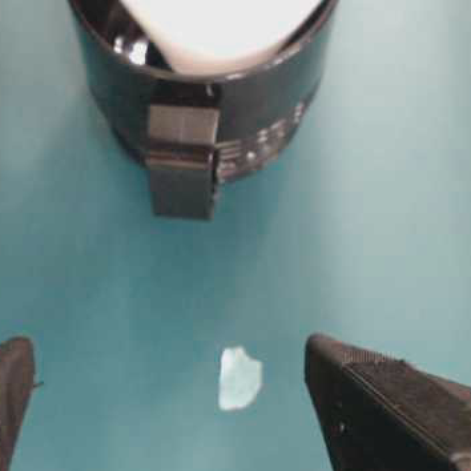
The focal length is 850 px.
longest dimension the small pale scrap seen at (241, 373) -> around 0.7 in
